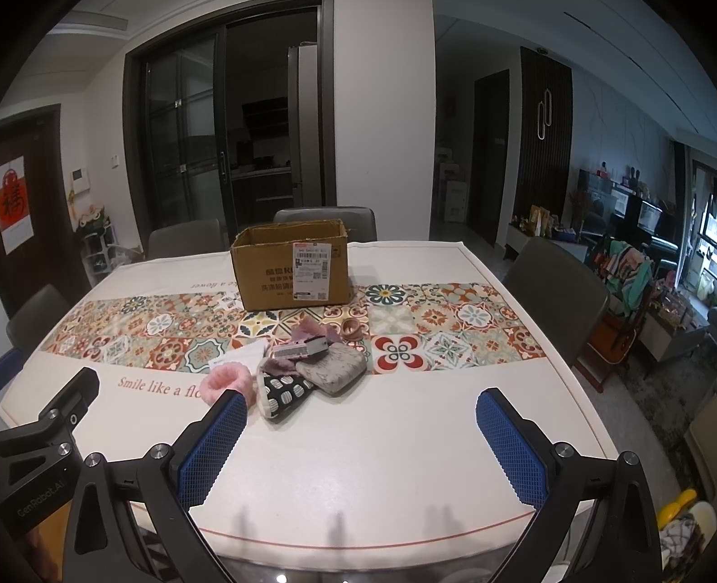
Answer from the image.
- Locate the grey pouch with one point.
- (x=332, y=368)
- Give the pixel coordinates of a black-and-white patterned pouch.
- (x=279, y=393)
- Where along the depth axis is the spot at pixel (x=441, y=127), counting from the camera? Measure in cm. Use a full sentence.
- The distance between the camera and the spot at pixel (x=441, y=127) comes out to 340.4 cm.
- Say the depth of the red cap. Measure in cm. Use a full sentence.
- I can't find the red cap in this picture.
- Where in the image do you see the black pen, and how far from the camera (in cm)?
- I don't see a black pen.
- Locate the open cardboard box with one point.
- (x=292, y=266)
